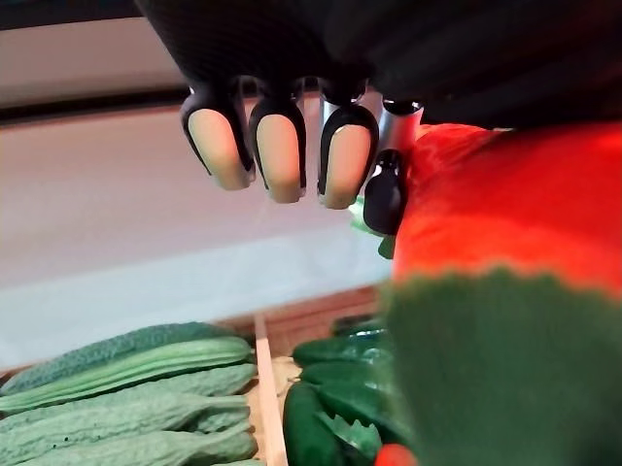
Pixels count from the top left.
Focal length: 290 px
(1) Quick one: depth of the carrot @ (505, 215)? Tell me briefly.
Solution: The carrot @ (505, 215) appears at a camera distance of 7.6 centimetres.
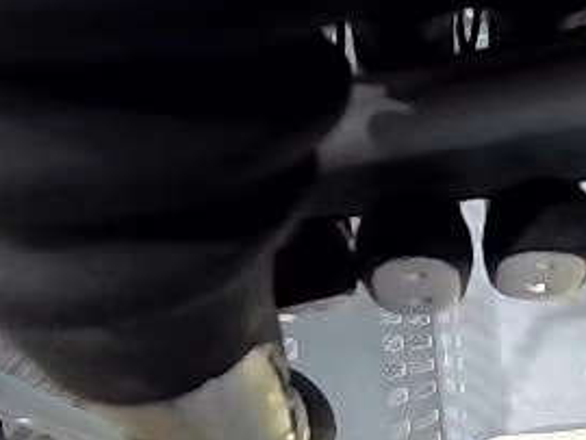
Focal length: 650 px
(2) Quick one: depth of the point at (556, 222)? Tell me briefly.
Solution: The point at (556, 222) appears at a camera distance of 8.3 centimetres.
